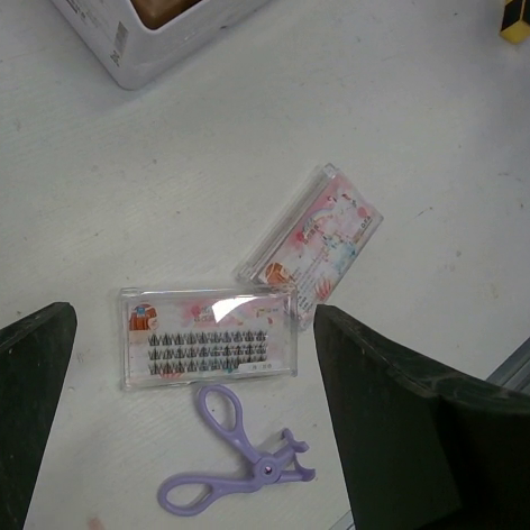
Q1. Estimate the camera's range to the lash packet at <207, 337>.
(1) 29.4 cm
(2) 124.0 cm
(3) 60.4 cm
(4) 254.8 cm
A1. (1) 29.4 cm

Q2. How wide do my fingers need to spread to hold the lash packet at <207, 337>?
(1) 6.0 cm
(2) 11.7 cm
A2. (1) 6.0 cm

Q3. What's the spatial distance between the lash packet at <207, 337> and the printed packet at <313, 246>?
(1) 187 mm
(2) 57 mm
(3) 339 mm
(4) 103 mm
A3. (4) 103 mm

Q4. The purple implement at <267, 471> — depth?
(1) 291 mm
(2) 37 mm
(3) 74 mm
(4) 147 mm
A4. (1) 291 mm

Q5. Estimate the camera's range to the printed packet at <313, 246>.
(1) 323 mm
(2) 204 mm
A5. (1) 323 mm

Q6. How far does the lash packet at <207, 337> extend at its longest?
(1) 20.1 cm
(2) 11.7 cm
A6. (2) 11.7 cm

